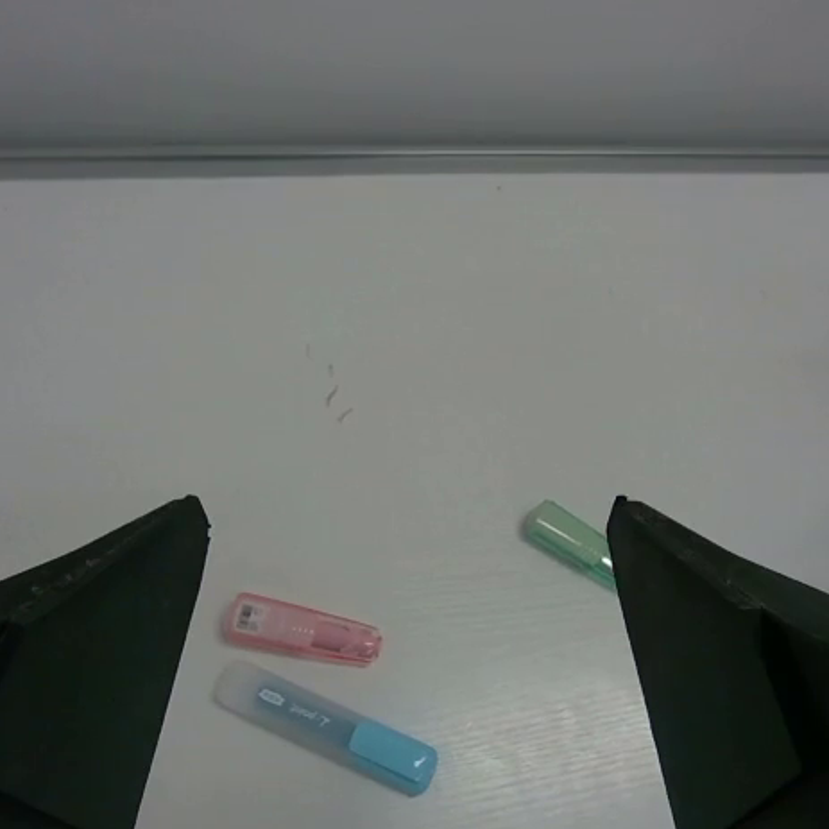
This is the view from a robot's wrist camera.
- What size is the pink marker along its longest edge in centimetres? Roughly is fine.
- 8 cm.
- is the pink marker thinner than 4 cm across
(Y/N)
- Y.
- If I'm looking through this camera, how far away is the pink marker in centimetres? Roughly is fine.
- 38 cm.
